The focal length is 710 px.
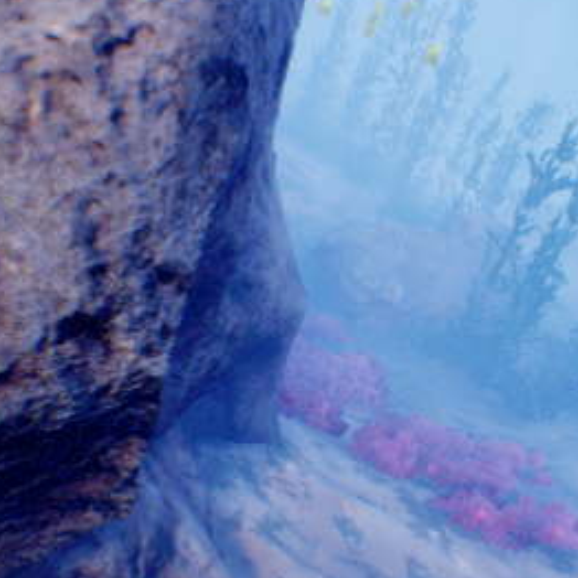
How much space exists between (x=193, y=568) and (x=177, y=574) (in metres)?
0.14

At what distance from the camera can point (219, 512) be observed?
264 inches

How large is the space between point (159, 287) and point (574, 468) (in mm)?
12194

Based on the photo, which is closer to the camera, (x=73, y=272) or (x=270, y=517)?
(x=73, y=272)

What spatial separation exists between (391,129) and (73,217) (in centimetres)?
2647

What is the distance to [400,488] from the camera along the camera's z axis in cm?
933

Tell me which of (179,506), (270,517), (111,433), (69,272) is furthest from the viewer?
(270,517)

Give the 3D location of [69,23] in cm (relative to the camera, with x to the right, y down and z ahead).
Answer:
(-84, -103, 304)

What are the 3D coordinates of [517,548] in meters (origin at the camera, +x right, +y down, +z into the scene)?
(2.99, 3.40, 8.63)

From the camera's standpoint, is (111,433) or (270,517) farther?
(270,517)

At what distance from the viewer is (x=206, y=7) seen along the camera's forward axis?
3.32 metres

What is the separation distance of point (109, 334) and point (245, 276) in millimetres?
3575

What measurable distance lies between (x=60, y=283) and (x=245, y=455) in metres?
5.17

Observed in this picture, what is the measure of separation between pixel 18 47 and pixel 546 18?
215 ft

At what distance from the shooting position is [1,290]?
288cm

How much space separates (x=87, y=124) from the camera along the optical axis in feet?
9.94

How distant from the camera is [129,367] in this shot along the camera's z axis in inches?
126

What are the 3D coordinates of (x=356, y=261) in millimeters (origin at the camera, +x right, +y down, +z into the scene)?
(1842, -631, 18409)

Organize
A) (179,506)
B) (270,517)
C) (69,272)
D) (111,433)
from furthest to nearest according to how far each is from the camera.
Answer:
(270,517)
(179,506)
(111,433)
(69,272)

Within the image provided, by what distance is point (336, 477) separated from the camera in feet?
28.3

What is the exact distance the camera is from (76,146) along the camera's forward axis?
3012 millimetres

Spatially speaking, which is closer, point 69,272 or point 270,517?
point 69,272

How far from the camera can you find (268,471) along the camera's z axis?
25.6 feet
